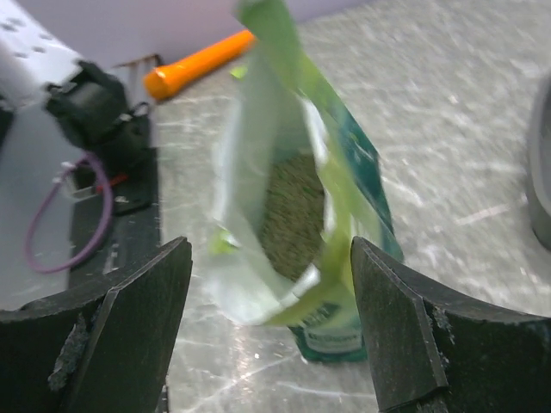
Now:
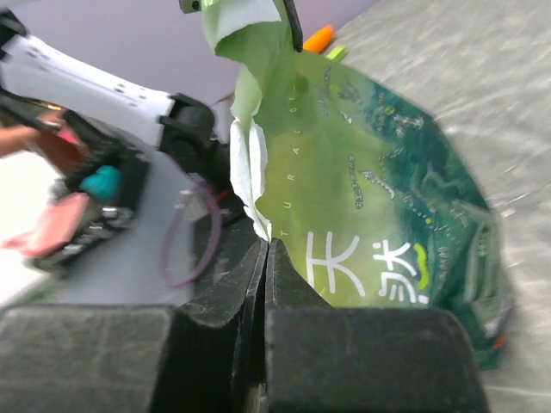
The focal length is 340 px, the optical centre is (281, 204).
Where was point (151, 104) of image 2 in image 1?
[48, 62]
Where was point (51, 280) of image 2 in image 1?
out of view
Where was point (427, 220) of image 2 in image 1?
hidden
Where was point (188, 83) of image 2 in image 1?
[87, 34]
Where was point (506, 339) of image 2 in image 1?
hidden
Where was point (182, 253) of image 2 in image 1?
[56, 237]
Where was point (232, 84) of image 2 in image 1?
[140, 52]
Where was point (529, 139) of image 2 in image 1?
[415, 193]
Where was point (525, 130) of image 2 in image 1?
[414, 184]
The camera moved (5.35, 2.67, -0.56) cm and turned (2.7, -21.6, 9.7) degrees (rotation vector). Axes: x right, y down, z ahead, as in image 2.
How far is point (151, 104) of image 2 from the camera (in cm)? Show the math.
In image 1: (48, 62)
Lens distortion: small
With the camera's turn undone = (48, 62) rotated by (-2.7, 21.6, -9.7) degrees = (190, 126)
Shift in x = 190 − 151 = 39 px
Pixels from centre = 190 − 281 = -91 px
Depth = (focal length × move right − pixels from centre × move ahead) ÷ shift = (340 × 5.35 − (-91) × (-0.56)) ÷ 39 = (1819 − 50.96) ÷ 39 = 1768.04 ÷ 39 = 45.3 cm
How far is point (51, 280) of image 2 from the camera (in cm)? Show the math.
In image 1: out of view, so can't triangulate
Depth ≈ 74.0 cm
